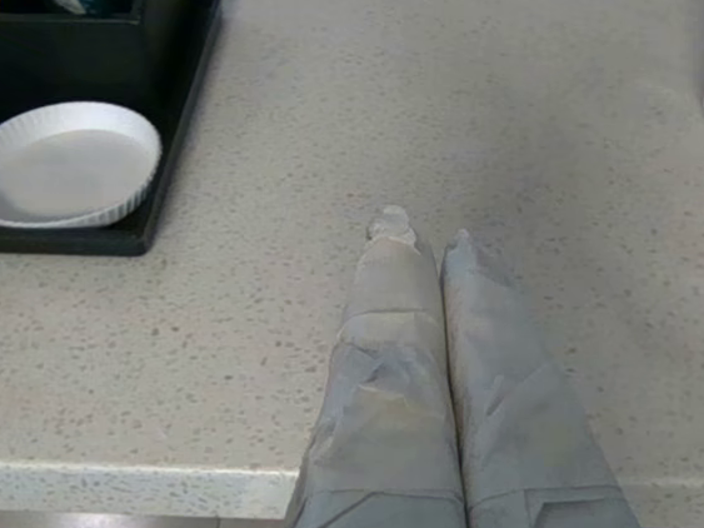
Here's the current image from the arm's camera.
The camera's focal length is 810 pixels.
Tell me how far into the scene the point at column 88, row 297 sits, measured from the camera. Answer: 384 mm
How far off is the point at column 623, row 91 from whoever took this picture? Answer: 495 mm
what is distance between the point at column 623, row 91 and the point at column 199, row 359 Answer: 304 mm
Roughly how far is the point at column 88, row 297 from the point at column 567, row 323 in the actual scene? Answer: 224 mm
